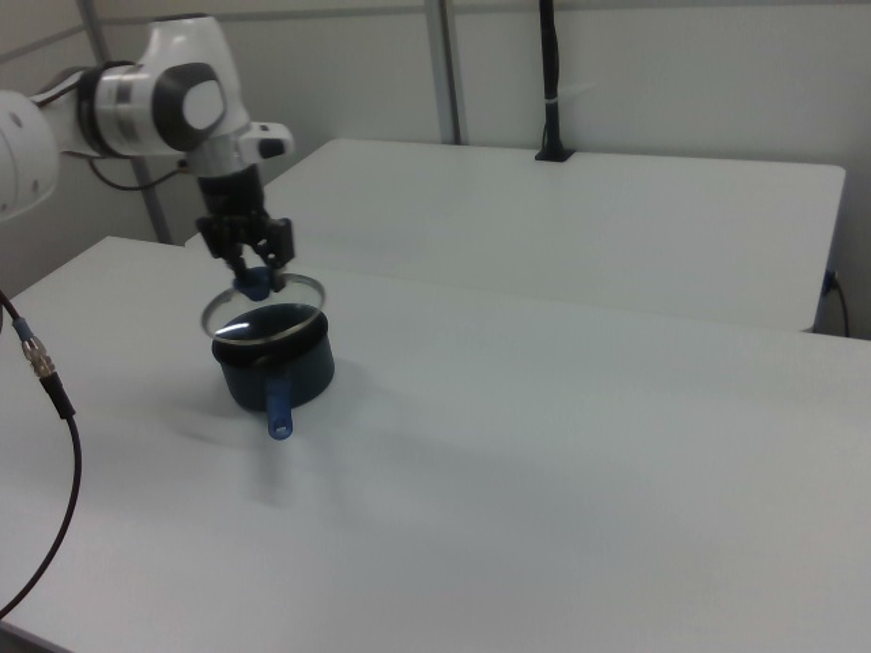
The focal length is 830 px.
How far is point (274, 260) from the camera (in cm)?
107.5
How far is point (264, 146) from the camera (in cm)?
100.1
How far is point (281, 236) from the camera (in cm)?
104.0
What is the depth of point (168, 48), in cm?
89.1
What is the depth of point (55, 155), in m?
0.707
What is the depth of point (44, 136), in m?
0.694
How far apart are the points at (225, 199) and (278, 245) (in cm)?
8.6
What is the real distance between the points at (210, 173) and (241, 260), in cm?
16.2
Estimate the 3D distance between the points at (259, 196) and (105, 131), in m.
0.208
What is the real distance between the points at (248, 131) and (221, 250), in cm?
18.9
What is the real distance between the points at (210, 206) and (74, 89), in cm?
20.7
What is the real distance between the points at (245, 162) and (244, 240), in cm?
11.5
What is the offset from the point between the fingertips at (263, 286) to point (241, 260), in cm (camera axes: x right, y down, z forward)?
-2.9, -3.5, -0.3
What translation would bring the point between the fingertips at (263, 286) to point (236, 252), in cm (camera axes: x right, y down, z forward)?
-3.5, -4.6, -0.8
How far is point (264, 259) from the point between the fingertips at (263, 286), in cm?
6.1
